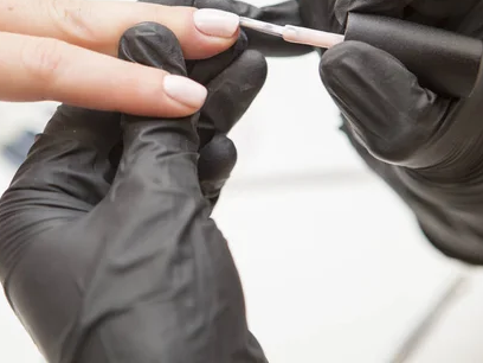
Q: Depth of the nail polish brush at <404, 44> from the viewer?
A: The depth is 23.6 cm.
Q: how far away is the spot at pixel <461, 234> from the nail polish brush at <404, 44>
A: About 8.2 cm.
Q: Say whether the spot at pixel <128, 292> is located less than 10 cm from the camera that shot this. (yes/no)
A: no
